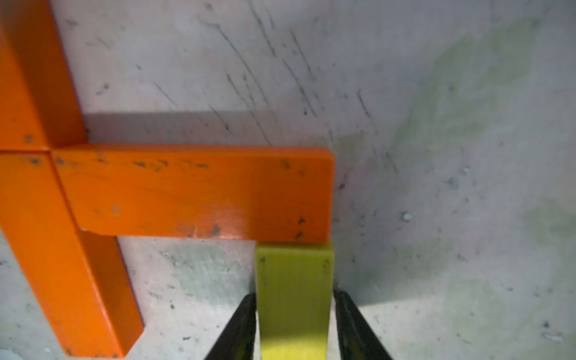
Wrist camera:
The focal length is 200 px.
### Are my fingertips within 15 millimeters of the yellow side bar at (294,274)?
no

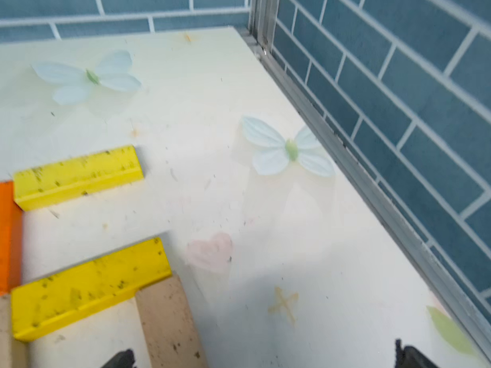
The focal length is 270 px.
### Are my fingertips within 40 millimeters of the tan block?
no

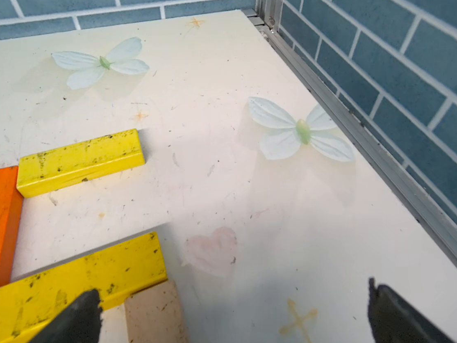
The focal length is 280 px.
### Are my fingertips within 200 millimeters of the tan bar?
yes

